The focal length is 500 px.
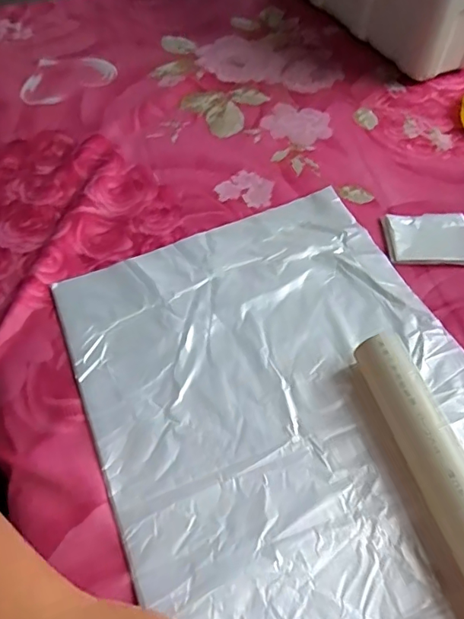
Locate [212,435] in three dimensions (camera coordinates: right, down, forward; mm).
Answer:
(-15, 95, 379)

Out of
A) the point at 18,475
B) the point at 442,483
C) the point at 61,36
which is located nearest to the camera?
the point at 442,483

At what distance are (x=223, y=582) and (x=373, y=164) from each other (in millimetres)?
445

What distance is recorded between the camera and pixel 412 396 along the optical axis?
35.5 centimetres

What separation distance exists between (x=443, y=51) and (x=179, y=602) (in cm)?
65.0

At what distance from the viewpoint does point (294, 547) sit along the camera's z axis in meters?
0.34

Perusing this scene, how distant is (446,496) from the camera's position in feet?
1.05

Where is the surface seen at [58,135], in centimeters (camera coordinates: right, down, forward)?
(-20.8, -20.9, 59.2)

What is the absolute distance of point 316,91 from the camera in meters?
0.63

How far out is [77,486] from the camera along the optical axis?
1.178 feet

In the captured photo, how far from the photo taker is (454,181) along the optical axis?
1.762 ft

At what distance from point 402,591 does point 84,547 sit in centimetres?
21.0

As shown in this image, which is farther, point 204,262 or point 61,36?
point 61,36

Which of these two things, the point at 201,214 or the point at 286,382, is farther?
the point at 201,214

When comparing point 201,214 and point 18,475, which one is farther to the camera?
point 201,214

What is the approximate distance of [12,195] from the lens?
1.793 ft

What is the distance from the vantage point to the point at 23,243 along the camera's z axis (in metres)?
0.50

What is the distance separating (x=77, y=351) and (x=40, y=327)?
0.170 ft

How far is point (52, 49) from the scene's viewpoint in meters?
0.72

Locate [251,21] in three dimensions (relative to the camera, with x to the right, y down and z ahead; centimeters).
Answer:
(2.9, -42.4, 72.2)

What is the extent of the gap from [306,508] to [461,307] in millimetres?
231

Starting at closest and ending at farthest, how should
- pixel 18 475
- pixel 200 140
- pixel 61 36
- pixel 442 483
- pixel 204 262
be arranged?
pixel 442 483 < pixel 18 475 < pixel 204 262 < pixel 200 140 < pixel 61 36

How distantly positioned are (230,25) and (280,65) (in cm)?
16.0
